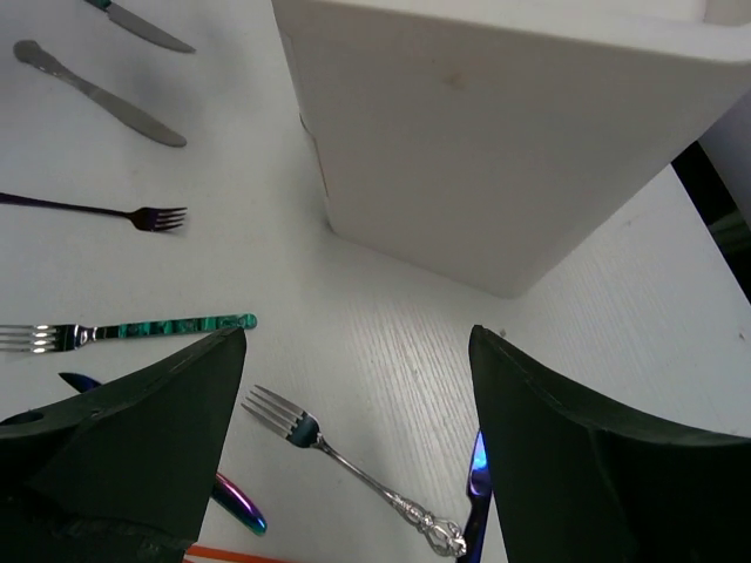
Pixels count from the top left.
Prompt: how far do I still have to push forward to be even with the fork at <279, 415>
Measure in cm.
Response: 7.4 cm

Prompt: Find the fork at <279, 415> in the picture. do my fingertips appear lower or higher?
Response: higher

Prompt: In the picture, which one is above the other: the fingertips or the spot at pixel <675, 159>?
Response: the spot at pixel <675, 159>

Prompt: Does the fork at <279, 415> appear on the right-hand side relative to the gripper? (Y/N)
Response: N

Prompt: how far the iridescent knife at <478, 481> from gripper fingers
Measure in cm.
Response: 26.5 cm

